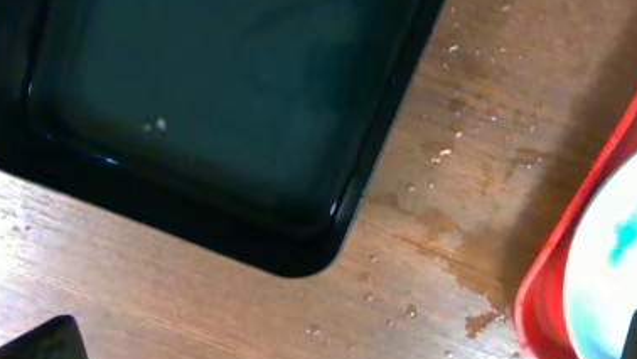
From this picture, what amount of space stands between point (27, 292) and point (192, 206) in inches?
4.93

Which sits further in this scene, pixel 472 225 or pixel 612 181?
pixel 472 225

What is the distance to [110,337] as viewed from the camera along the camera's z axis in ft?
1.126

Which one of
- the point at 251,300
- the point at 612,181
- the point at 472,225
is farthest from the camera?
the point at 251,300

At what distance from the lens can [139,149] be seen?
0.988 feet

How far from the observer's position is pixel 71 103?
29.7cm

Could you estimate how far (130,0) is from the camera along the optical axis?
0.276 m

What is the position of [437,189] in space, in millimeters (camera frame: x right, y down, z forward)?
(64, 5, 290)

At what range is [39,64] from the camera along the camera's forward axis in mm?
289

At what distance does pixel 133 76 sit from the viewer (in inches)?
11.36

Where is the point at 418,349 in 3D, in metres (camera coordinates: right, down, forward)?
(0.059, 0.099, 0.322)

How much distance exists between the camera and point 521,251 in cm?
29.6

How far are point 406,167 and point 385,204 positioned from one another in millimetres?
24

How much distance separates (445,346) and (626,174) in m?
0.139

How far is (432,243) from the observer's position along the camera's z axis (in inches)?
11.82

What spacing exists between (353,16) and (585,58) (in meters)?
0.118

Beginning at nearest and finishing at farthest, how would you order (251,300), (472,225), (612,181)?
(612,181) < (472,225) < (251,300)

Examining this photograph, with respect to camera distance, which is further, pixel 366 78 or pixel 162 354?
pixel 162 354

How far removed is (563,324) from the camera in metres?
0.301

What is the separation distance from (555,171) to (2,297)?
327 millimetres

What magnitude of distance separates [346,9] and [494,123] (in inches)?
3.76

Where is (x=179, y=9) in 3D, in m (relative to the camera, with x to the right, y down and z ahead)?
(-0.069, -0.085, 0.275)
